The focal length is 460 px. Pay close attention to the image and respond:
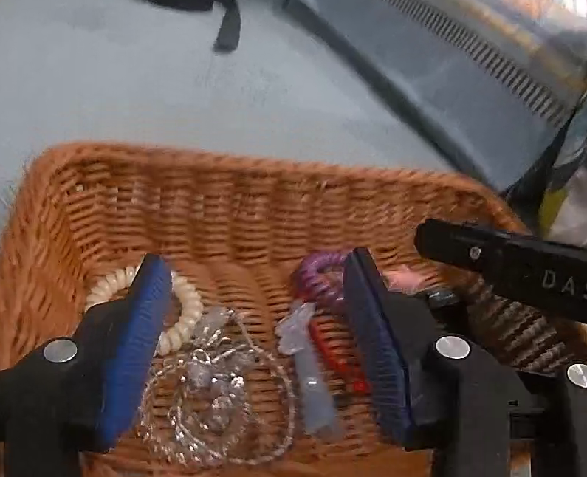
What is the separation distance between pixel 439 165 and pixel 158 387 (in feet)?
1.40

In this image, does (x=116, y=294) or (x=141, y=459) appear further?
(x=116, y=294)

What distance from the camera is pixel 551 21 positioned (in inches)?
18.73

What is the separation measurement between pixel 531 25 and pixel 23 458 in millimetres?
625

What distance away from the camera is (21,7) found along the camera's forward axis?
562mm

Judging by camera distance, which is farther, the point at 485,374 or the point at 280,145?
the point at 280,145

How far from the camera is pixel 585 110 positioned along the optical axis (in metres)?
0.38

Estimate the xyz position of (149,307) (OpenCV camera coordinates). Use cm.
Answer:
(-3.3, 1.7, 10.1)

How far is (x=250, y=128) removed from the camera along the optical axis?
0.43m

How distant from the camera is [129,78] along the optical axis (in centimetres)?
44.7

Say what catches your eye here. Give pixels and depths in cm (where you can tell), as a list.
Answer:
- wicker basket (230, 201): 25.7 cm
- cream spiral band (185, 312)
- purple spiral band (318, 279)
- silver chain necklace (215, 408)
- red cord (326, 352)

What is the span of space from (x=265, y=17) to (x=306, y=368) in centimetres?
78.4

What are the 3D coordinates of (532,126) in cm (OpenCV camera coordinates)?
(27.5, -11.4, 45.5)

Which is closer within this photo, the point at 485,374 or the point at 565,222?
the point at 485,374

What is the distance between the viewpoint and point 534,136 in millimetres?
453

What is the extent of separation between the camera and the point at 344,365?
0.21m

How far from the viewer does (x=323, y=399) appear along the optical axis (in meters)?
0.20

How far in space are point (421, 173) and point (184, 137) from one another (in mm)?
206
